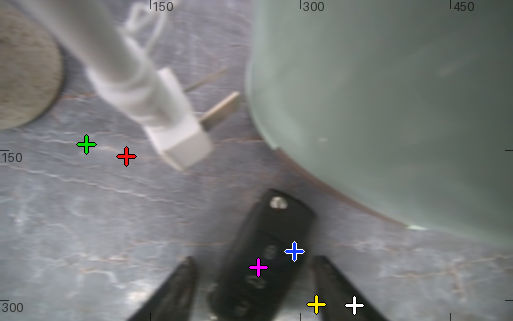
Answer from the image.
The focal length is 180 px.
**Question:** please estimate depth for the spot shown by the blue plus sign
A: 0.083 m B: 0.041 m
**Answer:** A

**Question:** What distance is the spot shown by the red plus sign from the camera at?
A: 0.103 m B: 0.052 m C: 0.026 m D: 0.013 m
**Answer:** A

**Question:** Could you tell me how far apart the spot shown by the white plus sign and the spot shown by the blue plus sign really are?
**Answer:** 0.027 m

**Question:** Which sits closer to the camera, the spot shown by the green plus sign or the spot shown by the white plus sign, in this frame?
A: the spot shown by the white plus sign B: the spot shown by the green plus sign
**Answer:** A

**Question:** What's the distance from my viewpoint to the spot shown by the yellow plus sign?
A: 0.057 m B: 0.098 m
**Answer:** B

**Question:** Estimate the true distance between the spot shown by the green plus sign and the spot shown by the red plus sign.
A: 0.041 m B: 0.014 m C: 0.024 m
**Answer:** C

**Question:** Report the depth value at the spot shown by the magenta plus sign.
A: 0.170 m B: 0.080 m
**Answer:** B

